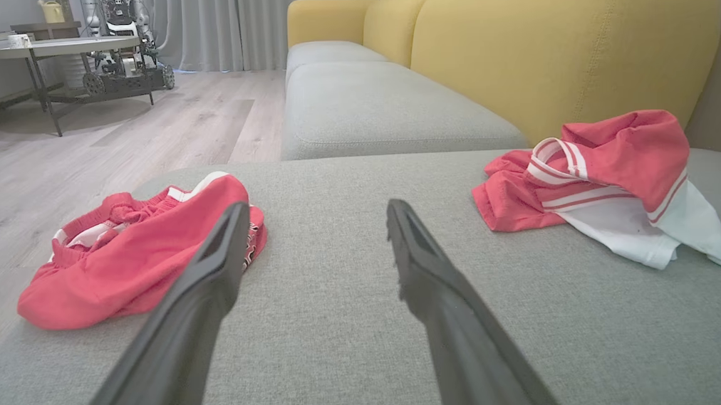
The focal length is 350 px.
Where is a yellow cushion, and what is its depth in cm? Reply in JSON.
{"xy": [583, 45], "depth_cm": 67.7}
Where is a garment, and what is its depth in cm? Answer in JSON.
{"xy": [598, 181], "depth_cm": 32.0}
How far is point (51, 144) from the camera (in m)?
1.75
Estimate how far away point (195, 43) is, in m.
3.69
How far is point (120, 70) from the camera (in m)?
2.75
